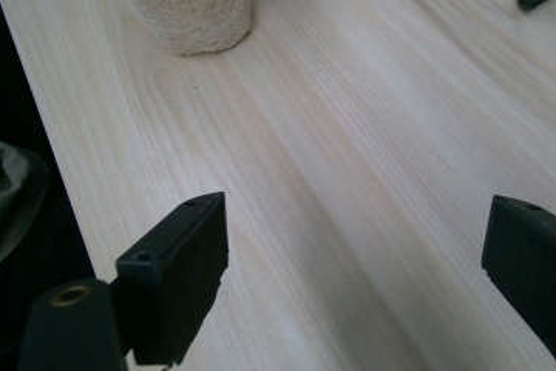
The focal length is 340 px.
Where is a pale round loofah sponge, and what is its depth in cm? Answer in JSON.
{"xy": [196, 27], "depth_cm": 16.6}
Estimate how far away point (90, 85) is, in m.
0.194
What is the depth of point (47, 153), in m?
0.317
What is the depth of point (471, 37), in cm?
16.3
